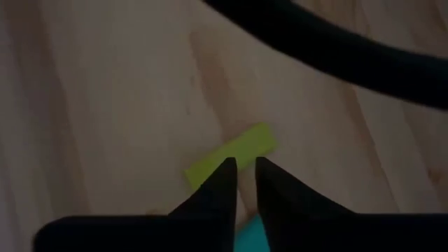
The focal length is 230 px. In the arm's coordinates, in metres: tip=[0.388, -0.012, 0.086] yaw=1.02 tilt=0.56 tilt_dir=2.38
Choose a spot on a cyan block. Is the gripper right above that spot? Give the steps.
Cyan block: pixel (249, 235)
Spot straight below the gripper: (225, 170)
Error right in the picture ≈ 0.018 m
Error up in the picture ≈ -0.051 m
Picture right, in the arm's axes = (cos(yaw), sin(yaw)) = (cos(1.02), sin(1.02)) = (0.523, 0.852)
Picture up, in the arm's axes = (-sin(yaw), cos(yaw)) = (-0.852, 0.523)
Move = error right * picture right + error up * picture up = 0.018 * (0.523, 0.852) + (-0.051) * (-0.852, 0.523) = (0.053, -0.011) m
Goal = tip + move = (0.388, -0.012) + (0.053, -0.011) = (0.441, -0.023) m
Distance to move = sqrt(0.053^2 + (-0.011)^2) = 0.054 m
Lined up (within 0.02 m)? 0.054 >= 0.02, so no
